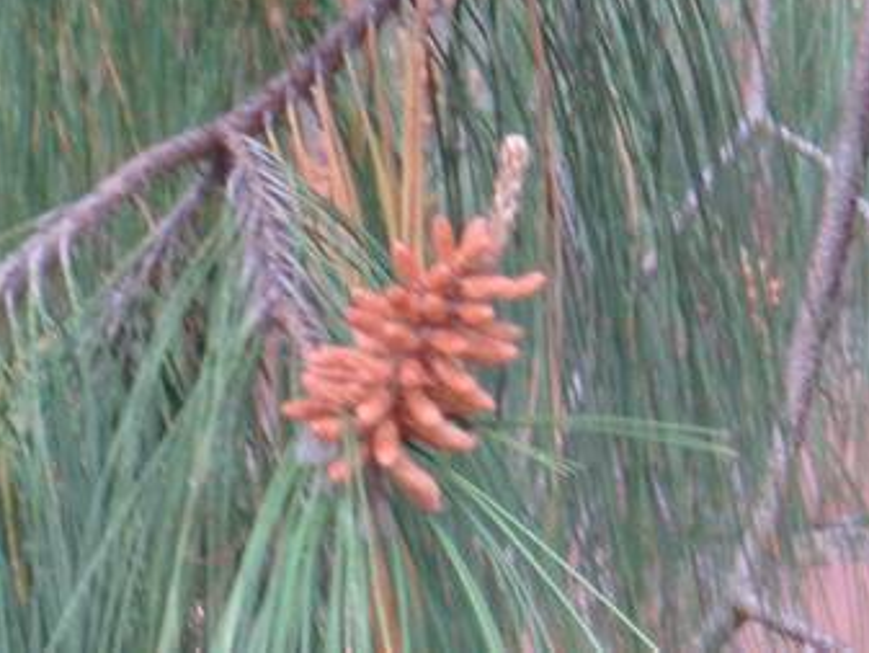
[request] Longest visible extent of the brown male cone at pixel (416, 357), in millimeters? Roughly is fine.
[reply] 69 millimeters, roughly.
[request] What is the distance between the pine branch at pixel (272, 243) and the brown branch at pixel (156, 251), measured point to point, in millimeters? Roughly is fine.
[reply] About 62 millimeters.
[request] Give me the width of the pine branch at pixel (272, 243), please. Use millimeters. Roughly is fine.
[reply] Something like 13 millimeters.
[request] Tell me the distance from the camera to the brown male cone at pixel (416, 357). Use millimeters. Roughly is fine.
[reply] 768 millimeters or so.
